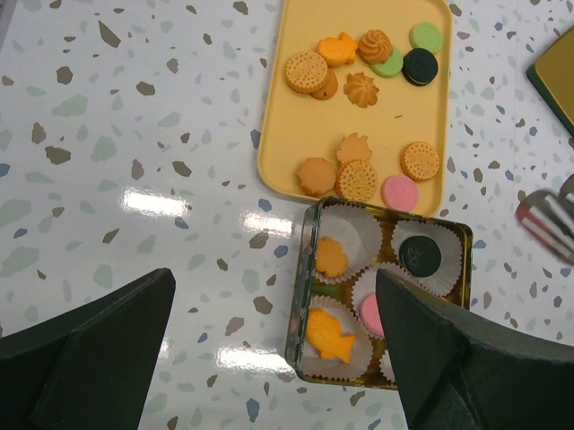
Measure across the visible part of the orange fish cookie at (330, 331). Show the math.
Real size: about 4.2 cm
Edges: (326, 360), (333, 316)
Size in pixels = sqrt((333 - 326)^2 + (360 - 316)^2) = 45 px
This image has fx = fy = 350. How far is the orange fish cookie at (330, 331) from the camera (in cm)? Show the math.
Distance from the camera = focal length * real size / size in pixels = 350 * 4.2 / 45 = 32.7 cm
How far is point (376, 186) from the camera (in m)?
0.384
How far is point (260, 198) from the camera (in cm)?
36.9
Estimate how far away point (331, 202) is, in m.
0.347
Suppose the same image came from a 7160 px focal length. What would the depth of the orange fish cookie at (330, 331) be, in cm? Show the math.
Distance from the camera = focal length * real size / size in pixels = 7160 * 4.2 / 45 = 668.3 cm
